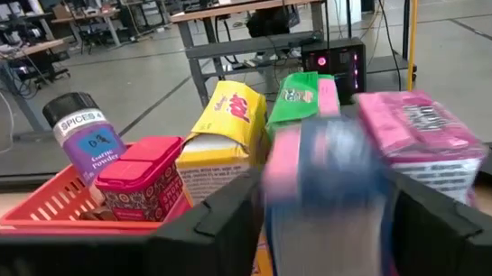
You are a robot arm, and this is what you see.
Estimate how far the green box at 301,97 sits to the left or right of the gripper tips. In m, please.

left by 0.003 m

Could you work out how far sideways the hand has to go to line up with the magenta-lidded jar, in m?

left by 0.113 m

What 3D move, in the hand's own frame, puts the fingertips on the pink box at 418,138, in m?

right by 0.047 m / up by 0.005 m / forward by 0.024 m

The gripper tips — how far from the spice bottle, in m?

roughly 0.251 m

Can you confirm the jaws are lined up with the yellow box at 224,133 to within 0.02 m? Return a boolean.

false

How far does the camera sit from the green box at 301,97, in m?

roughly 0.184 m

